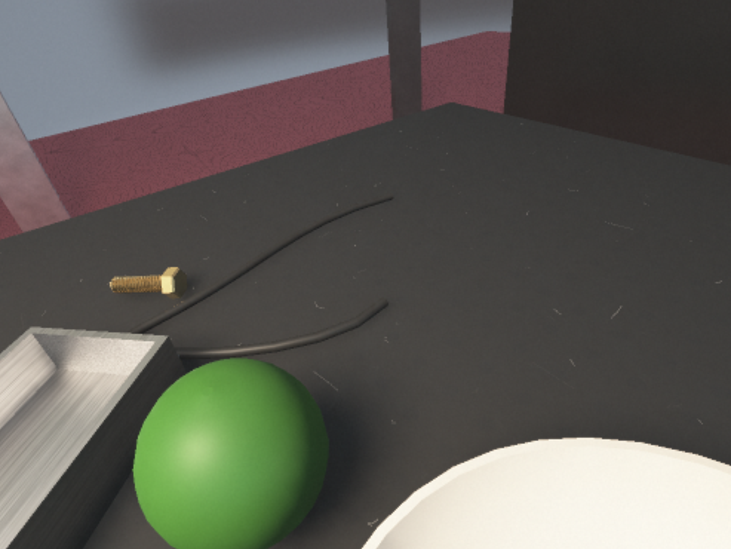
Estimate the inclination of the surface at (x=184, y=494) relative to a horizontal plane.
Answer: Around 50°
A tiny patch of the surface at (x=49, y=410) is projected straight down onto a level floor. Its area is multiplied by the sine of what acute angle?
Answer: Around 90°
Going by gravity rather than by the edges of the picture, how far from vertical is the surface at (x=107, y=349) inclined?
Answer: Around 0°
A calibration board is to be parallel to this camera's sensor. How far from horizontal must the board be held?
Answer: Around 55°
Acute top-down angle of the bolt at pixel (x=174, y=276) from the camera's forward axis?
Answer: Around 82°
